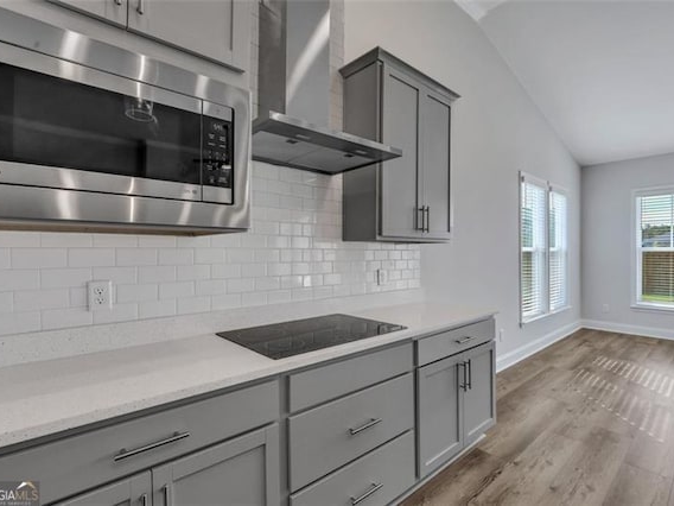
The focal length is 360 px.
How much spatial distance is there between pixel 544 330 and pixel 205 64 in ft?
16.7

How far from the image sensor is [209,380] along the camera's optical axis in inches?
43.3

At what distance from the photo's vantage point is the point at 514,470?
2.15 metres

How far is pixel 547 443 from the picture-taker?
2.44m

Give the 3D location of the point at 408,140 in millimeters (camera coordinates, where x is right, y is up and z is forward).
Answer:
(458, 714, 2263)

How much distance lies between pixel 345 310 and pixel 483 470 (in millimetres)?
1275

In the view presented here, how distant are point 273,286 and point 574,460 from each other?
2206mm

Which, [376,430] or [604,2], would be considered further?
[604,2]

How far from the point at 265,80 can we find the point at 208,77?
25.5 inches

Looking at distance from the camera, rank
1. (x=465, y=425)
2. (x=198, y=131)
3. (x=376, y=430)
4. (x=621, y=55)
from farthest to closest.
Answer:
1. (x=621, y=55)
2. (x=465, y=425)
3. (x=376, y=430)
4. (x=198, y=131)

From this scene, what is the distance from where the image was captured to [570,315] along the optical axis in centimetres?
560

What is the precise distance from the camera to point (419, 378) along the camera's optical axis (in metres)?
1.81

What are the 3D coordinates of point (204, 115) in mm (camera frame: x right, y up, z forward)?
(-470, 489, 1285)

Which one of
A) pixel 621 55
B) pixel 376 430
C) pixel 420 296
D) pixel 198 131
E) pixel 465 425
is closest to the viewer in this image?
pixel 198 131

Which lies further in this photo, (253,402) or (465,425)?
(465,425)

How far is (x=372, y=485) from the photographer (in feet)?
5.31

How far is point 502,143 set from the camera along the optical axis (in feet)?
13.0

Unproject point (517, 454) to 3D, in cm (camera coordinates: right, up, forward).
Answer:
(119, -132, 232)

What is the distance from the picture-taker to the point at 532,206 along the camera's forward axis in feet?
15.0

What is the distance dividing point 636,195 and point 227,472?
6.78 metres

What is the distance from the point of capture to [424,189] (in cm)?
239

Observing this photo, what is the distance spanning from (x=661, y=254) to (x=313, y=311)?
19.6 ft

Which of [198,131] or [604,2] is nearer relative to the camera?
[198,131]
